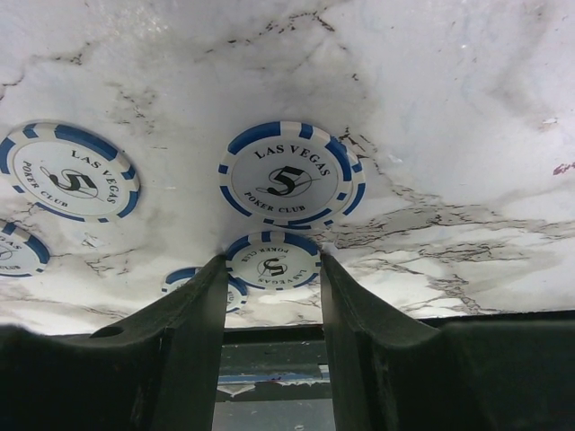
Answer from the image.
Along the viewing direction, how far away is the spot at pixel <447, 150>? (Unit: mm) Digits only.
106

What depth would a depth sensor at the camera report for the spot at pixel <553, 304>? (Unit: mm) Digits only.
183

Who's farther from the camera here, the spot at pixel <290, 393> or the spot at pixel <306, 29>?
spot at pixel <290, 393>

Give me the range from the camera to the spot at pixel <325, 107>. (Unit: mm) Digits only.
94

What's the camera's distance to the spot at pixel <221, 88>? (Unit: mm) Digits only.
90

